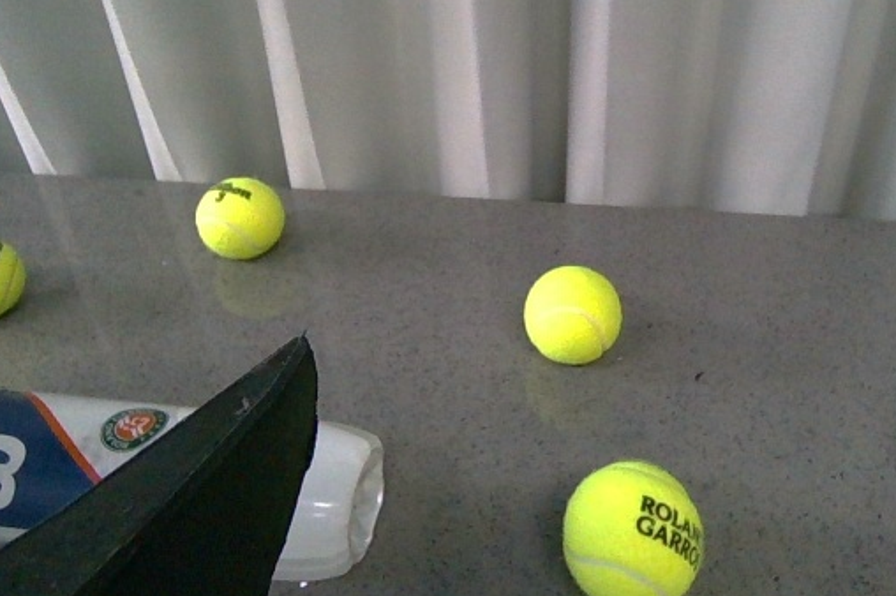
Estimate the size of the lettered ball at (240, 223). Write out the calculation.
Physical size ≈ 6.6 cm
Edge pixels: (240, 178), (240, 258)
Size in the image = 258 - 178 = 80 px
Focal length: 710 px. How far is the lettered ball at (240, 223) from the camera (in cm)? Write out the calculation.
Distance = focal length · physical size / size in the image = 710 · 6.6 / 80 = 58.6 cm
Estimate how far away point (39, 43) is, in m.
0.67
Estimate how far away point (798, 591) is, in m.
0.35
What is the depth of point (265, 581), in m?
0.09
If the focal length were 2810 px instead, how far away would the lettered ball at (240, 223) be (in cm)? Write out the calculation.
Distance = focal length · physical size / size in the image = 2810 · 6.6 / 80 = 231.8 cm
